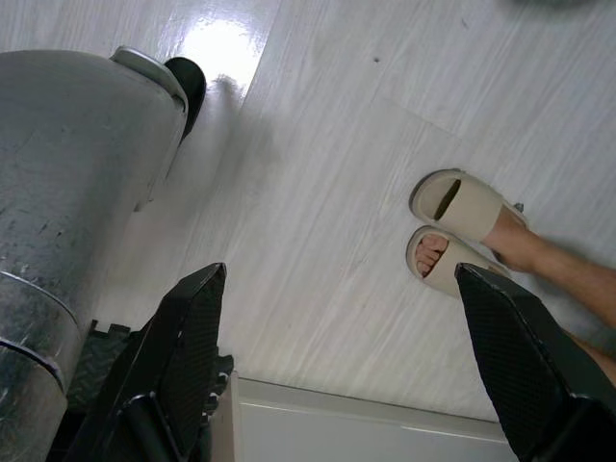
Comparing how far the spot at pixel [473, 268] and the spot at pixel [268, 367] are from the camera, the farther is the spot at pixel [268, 367].
The range from the camera to the spot at pixel [488, 158] is 66.5 centimetres.
By my estimate, the spot at pixel [284, 172] is 61.7 centimetres from the camera.
From the viewpoint of this photo, the spot at pixel [300, 187] is 63.0 centimetres away.
The camera sees the spot at pixel [286, 106] at a depth of 58.3 centimetres.
Along the camera's viewing axis, the spot at pixel [449, 33] is 58.6 centimetres out.
